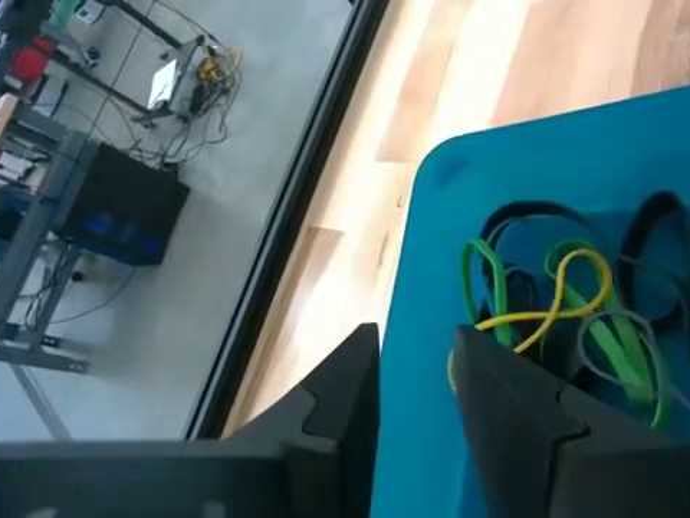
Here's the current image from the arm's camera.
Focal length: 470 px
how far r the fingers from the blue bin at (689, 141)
Approx. 12 cm
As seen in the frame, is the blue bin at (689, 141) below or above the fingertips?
Above
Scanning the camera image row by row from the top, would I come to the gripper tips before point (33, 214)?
No
